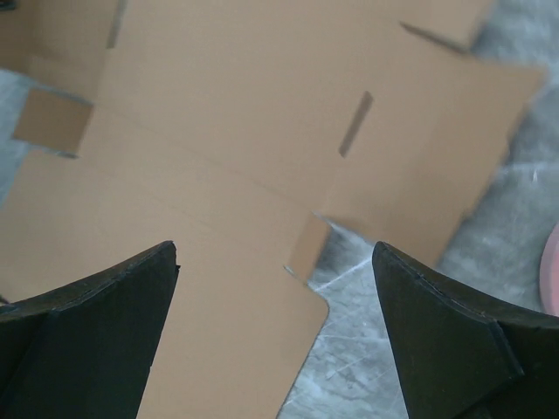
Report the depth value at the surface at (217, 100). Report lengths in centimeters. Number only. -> 35.6
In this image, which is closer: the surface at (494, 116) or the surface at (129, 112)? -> surface at (494, 116)
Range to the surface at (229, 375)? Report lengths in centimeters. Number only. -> 34.1
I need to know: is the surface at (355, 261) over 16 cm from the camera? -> Yes.
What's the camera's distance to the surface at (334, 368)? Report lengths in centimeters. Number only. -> 32.5
